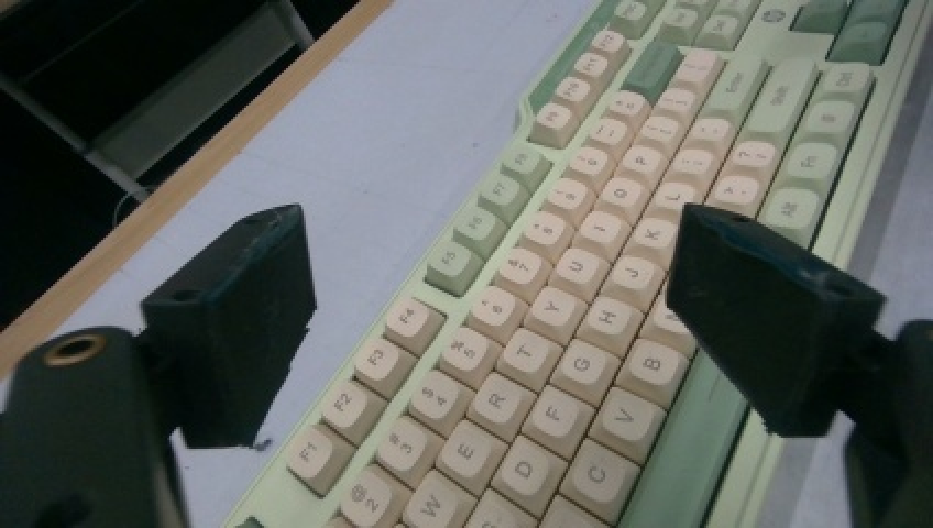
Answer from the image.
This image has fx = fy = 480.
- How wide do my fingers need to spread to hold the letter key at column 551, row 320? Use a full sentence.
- Measured across, the letter key at column 551, row 320 comes to 1.7 centimeters.
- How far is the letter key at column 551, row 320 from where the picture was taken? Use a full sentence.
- The depth of the letter key at column 551, row 320 is 16.7 centimeters.
